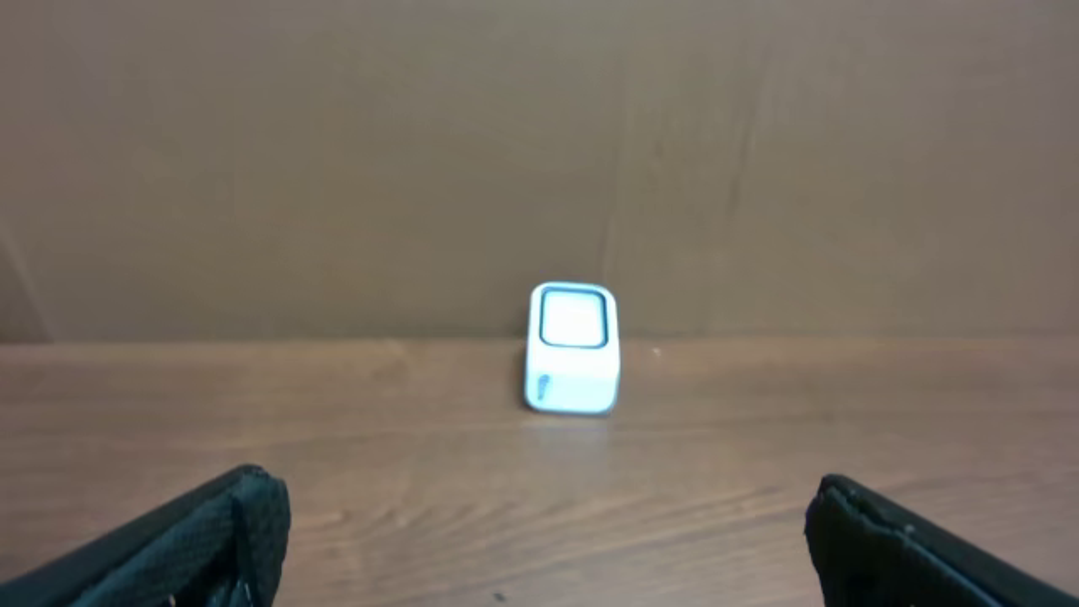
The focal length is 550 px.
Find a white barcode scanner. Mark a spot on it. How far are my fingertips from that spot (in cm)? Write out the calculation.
Where the fingertips would meet: at (536, 499), depth ≈ 9.5 cm
White barcode scanner: at (570, 356), depth ≈ 54.1 cm
Forward = object depth - fingertip depth = 54.1 - 9.5 = 44.6 cm
Right of the fingertips ≈ 2.9 cm
Down from the fingertips ≈ 1.6 cm
Straight-line distance = √(forward² + right² + down²) = √(44.6² + 2.9² + 1.6²) = 44.7 cm
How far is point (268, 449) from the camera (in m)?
0.489
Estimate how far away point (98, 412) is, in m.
0.514
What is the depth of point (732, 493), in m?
0.478
